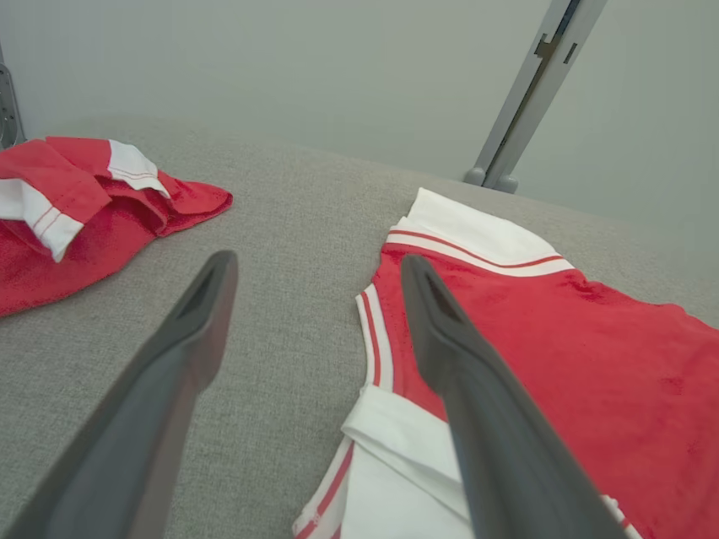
1. At what distance from the camera does the garment at column 651, row 393 appear?
a: 288 mm b: 461 mm
a
2. Distance of the surface at column 692, row 99 from the lens?
a: 780 mm b: 470 mm c: 284 mm
a
3. Would you say the surface at column 716, row 107 or the surface at column 23, row 342 is farther from the camera?
a: the surface at column 716, row 107 b: the surface at column 23, row 342
a
